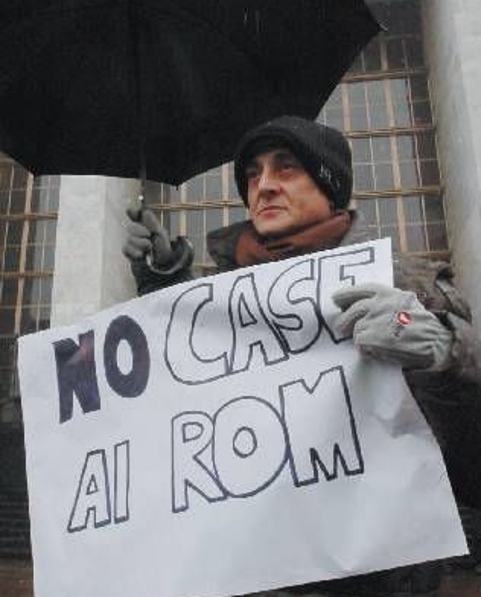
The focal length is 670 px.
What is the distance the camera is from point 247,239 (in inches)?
69.7

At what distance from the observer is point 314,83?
8.74 ft

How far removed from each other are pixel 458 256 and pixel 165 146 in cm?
1626

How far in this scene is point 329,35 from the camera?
2.59 meters

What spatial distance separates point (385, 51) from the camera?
69.4 ft

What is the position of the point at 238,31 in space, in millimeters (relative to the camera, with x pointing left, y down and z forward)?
(10, -1005, 2509)

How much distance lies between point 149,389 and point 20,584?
639cm

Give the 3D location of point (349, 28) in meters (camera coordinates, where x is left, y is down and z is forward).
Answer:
(-0.42, -1.04, 2.59)

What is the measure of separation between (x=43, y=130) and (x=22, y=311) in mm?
19001

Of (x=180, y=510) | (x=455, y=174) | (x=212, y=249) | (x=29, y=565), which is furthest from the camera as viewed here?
(x=455, y=174)

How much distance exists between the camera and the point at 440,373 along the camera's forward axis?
1250mm

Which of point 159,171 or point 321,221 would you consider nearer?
point 321,221

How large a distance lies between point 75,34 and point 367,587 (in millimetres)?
2075

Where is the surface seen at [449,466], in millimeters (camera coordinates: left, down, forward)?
(-432, 348, 1401)

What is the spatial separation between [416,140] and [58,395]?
64.5ft

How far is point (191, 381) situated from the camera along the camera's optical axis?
64.7 inches

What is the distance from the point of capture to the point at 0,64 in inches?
95.4

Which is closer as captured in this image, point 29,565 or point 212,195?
point 29,565

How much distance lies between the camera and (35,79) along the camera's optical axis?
2510 millimetres

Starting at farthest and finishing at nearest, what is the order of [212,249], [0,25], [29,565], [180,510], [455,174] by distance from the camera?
[455,174] → [29,565] → [0,25] → [212,249] → [180,510]

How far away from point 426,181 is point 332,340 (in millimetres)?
19110

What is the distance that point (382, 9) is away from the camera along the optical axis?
21.5m

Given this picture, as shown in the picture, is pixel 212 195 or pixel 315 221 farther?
pixel 212 195
